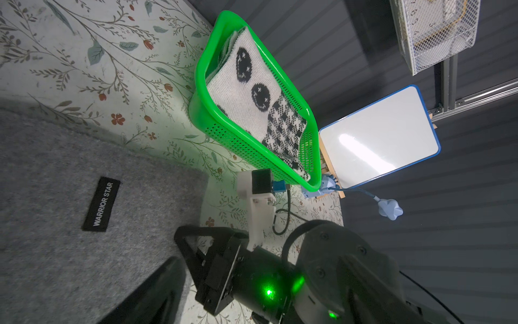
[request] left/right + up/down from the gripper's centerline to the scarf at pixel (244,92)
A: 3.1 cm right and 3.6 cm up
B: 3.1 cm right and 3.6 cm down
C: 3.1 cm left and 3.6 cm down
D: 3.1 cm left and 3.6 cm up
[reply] D
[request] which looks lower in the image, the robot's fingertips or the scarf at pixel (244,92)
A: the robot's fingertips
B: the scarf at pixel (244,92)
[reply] A
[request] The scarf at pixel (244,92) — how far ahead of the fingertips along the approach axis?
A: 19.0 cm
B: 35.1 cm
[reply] B
